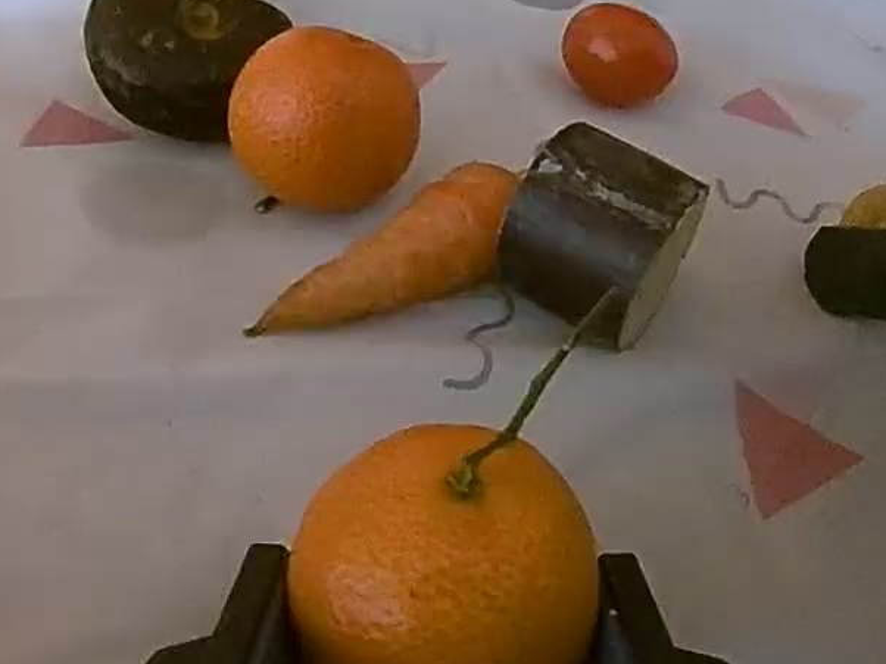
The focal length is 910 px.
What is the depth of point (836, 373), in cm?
16.9
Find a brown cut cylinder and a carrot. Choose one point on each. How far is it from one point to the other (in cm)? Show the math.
Brown cut cylinder: pixel (604, 218), depth ≈ 14.9 cm
Carrot: pixel (431, 251), depth ≈ 16.4 cm
Gap across the image ≈ 2.9 cm
Depth gap = 16.4 - 14.9 = 1.5 cm
Distance = sqrt(gap across the image^2 + depth gap^2) = sqrt(2.9^2 + 1.5^2) = 3.3 cm
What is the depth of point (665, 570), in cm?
13.3
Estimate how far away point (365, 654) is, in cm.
9.9
